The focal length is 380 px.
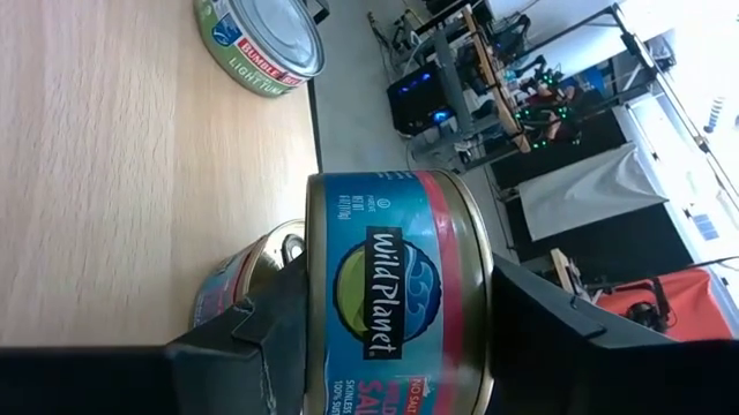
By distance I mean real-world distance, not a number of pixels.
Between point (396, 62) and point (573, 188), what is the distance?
2349 millimetres

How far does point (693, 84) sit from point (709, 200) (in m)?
1.137

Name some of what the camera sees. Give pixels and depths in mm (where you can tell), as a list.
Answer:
- gold-topped tin (248, 283)
- blue-labelled tin (398, 289): 83 mm

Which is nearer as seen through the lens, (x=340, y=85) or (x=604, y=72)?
(x=340, y=85)

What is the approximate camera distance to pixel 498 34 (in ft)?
11.105

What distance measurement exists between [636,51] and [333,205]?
4506mm

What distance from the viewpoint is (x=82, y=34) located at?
6.50 inches

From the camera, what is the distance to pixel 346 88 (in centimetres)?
263.2

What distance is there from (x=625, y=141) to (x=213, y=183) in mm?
4884

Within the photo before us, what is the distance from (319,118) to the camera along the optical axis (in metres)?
2.177

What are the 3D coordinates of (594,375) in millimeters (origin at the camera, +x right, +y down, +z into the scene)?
(34, 26, 56)

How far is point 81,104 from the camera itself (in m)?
0.154

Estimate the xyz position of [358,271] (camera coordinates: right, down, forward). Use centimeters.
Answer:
(-0.2, 1.5, 8.3)

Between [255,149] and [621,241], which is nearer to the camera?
[255,149]

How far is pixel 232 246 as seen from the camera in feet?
0.620

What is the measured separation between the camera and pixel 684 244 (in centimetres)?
343.9

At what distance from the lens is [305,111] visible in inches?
11.33

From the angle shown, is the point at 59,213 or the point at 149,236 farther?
the point at 149,236
